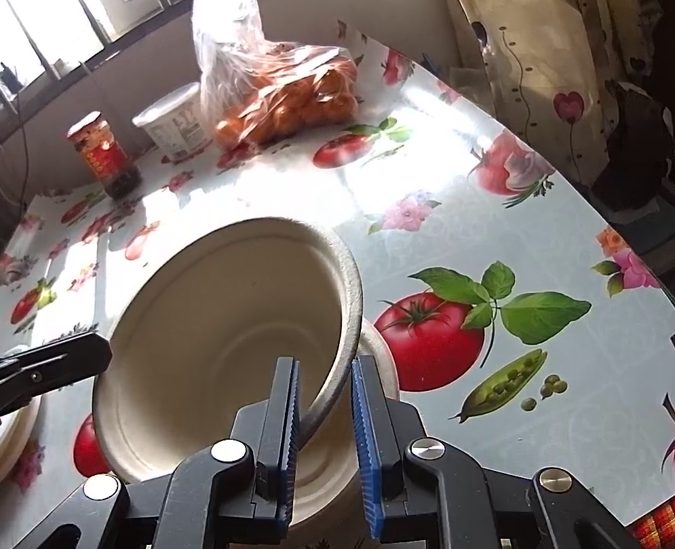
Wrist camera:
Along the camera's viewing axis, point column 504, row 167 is 0.305 m out.
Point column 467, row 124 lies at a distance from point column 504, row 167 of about 0.072 m.
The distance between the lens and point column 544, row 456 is 0.164 m.
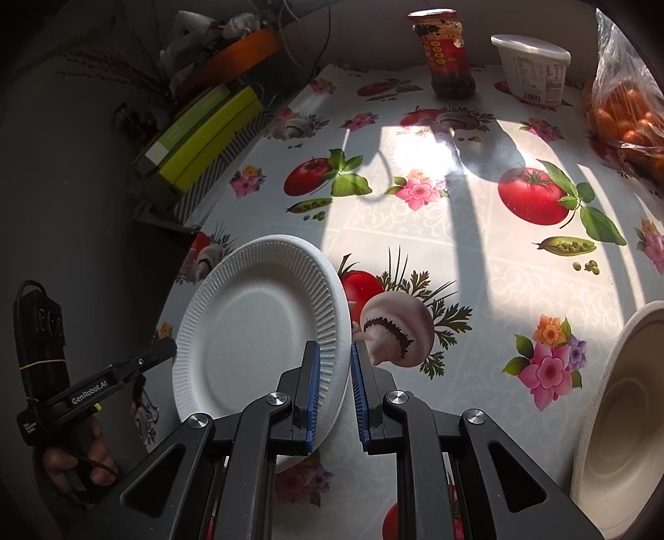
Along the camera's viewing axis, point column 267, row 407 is 0.074 m out.
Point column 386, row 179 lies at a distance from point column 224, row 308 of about 0.189 m.
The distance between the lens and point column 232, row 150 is 0.446 m.
